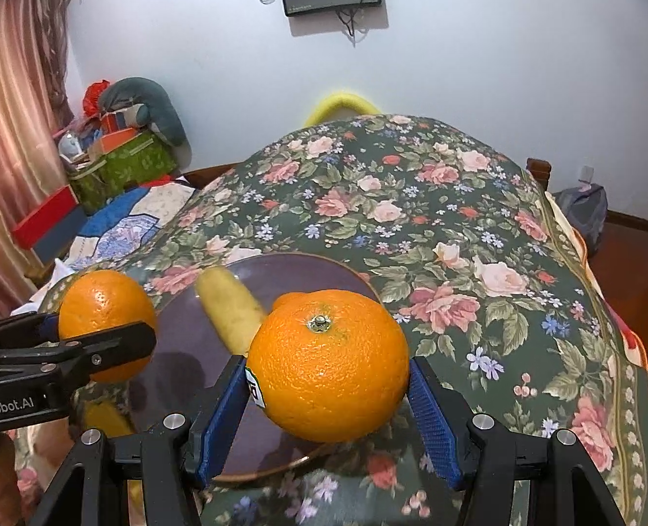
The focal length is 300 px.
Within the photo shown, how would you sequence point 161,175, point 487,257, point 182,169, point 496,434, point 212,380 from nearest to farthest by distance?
point 496,434
point 212,380
point 487,257
point 161,175
point 182,169

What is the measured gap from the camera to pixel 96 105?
126.8cm

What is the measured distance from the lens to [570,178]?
1.12 meters

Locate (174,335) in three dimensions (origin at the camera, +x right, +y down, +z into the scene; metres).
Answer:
(-0.123, 0.057, 0.221)

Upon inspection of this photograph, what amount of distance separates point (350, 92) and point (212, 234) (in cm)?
113.0

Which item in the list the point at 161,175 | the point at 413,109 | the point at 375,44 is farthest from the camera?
the point at 161,175

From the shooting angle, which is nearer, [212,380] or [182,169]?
[212,380]

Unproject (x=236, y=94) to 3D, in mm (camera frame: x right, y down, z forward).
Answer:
(-424, -838, 1280)

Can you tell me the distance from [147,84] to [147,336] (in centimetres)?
164.5

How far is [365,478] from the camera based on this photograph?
127mm

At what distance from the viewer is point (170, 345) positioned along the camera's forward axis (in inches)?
8.43

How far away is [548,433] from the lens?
5.17 inches

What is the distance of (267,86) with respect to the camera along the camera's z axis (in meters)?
1.24

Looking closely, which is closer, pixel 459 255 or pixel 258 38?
pixel 459 255

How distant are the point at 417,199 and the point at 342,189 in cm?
10.5

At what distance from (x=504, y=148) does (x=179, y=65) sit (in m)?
1.66

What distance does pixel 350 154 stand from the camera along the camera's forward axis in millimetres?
459

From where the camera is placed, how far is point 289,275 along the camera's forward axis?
0.25 metres

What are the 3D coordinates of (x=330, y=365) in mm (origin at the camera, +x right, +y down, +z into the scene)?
(2, 31, 90)

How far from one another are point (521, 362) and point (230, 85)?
155.4 centimetres

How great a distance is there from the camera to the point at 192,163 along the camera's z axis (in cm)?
158.5

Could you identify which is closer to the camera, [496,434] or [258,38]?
[496,434]

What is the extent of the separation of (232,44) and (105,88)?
0.91 m
